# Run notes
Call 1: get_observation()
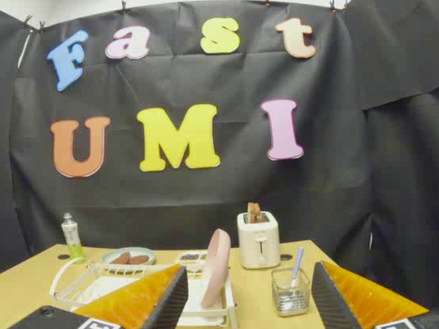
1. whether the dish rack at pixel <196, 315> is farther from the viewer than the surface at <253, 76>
nope
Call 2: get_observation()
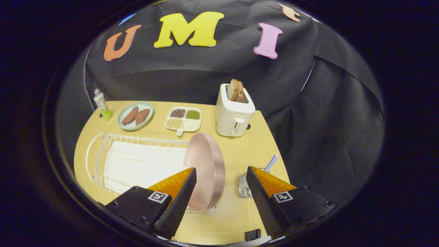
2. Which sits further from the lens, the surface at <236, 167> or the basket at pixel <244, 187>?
the surface at <236, 167>
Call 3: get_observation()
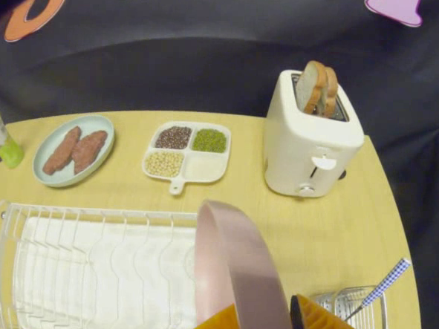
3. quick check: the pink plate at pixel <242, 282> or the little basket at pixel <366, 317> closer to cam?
the pink plate
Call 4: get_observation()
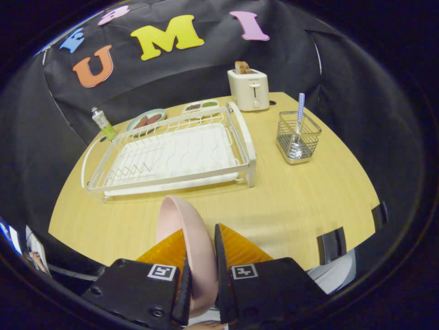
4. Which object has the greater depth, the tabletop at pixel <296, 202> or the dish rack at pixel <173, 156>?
the dish rack
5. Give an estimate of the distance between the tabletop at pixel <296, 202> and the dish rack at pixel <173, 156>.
13.2 inches
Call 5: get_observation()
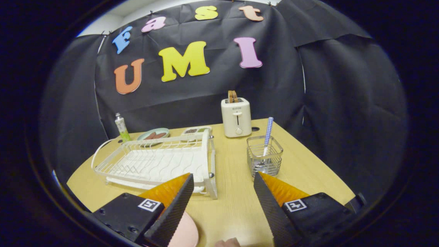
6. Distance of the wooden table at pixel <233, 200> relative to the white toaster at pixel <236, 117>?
14.3 inches
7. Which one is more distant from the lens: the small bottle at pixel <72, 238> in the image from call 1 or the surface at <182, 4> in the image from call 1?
the surface at <182, 4> in the image from call 1
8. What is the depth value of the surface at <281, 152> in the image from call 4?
14.5 inches
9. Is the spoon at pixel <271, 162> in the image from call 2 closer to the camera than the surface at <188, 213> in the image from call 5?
nope
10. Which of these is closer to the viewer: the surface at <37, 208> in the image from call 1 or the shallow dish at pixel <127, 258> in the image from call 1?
the shallow dish at pixel <127, 258> in the image from call 1
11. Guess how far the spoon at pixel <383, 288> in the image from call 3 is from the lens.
7.2 inches
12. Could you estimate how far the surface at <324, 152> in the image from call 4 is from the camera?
13.6 inches
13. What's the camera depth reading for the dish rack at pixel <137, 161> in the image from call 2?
11.3 inches
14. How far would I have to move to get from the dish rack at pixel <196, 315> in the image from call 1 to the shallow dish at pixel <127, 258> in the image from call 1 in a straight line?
19.5 inches
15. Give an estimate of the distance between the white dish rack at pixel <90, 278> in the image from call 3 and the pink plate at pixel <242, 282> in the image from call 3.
13.1 inches
